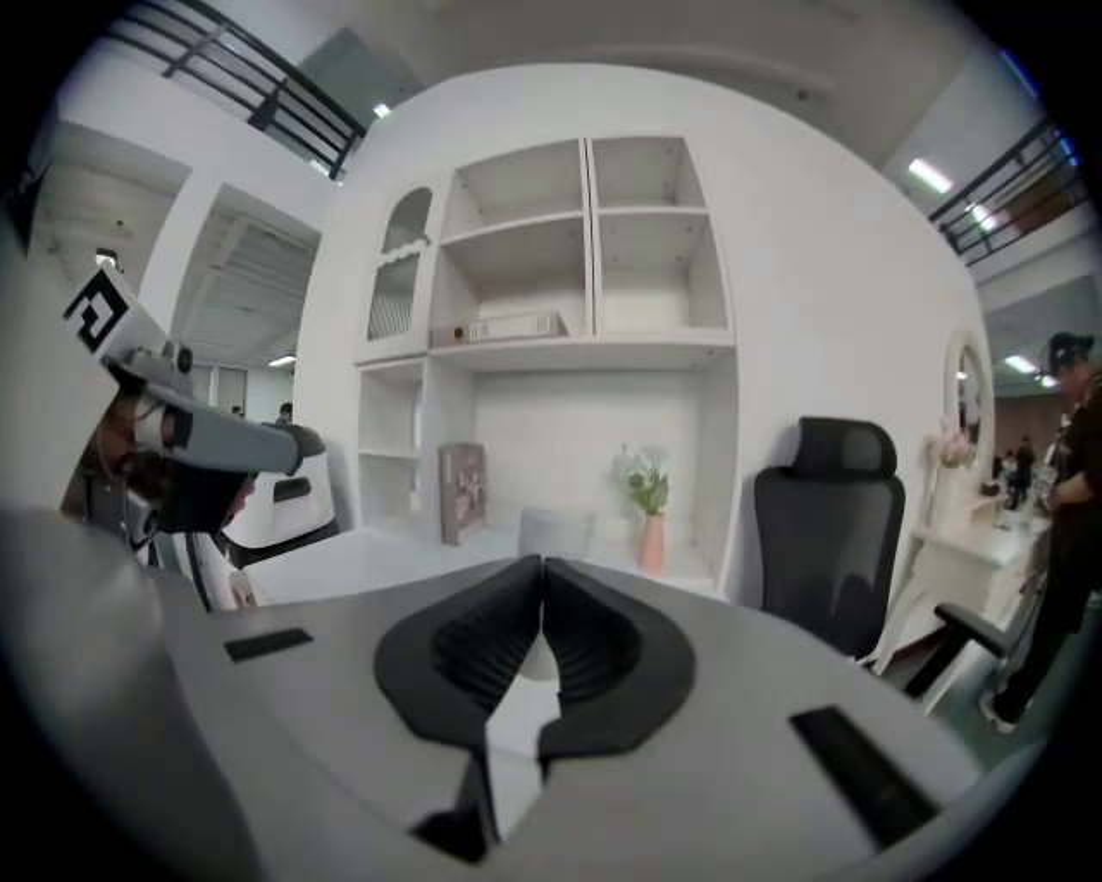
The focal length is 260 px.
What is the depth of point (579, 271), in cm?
75.0
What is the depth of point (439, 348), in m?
0.603
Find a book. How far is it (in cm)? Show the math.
Pixel: (460, 495)
Endpoints: (463, 443), (463, 531)
Span in the image = 531 − 443 = 88 px
Actual span ≈ 25.3 cm
Depth = focal length × actual span ÷ span in the image = 260 × 25.3 ÷ 88 = 74.8 cm
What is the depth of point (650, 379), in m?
0.720
